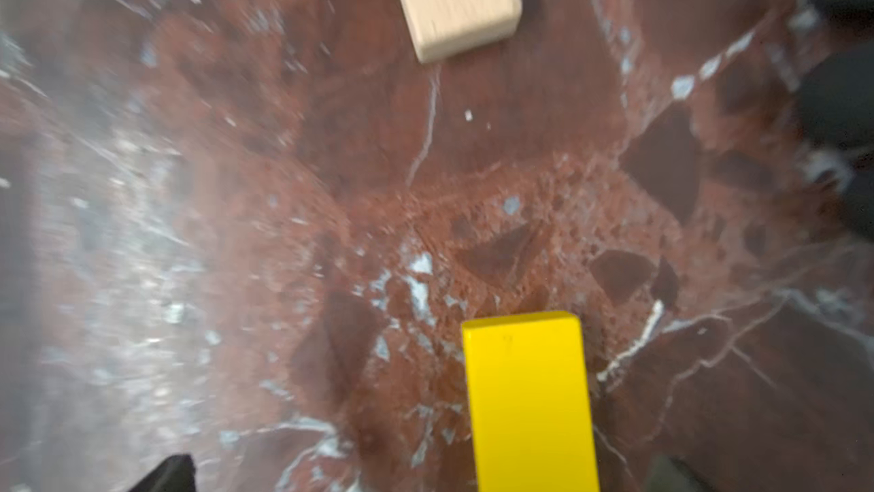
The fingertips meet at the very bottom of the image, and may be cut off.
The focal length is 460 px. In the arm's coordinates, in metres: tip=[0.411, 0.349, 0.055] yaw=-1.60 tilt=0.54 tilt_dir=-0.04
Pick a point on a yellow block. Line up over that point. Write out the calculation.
Yellow block: pixel (530, 439)
Where the gripper would land: (421, 412)
Offset right in the picture ≈ 0.027 m
Offset up in the picture ≈ -0.001 m
Picture right, in the arm's axes = (cos(yaw), sin(yaw)) = (cos(-1.60), sin(-1.60)) = (-0.029, -1.000)
Picture up, in the arm's axes = (-sin(yaw), cos(yaw)) = (1.000, -0.029)
Move = offset right × picture right + offset up × picture up = 0.027 × (-0.029, -1.000) + (-0.001) × (1.000, -0.029) = (-0.002, -0.027) m
New position = tip + move = (0.411, 0.349) + (-0.002, -0.027) = (0.409, 0.322) m
Distance to move = √((-0.002)² + (-0.027)²) = 0.027 m
Already lined up (within 0.02 m)? 0.027 ≥ 0.02, so no
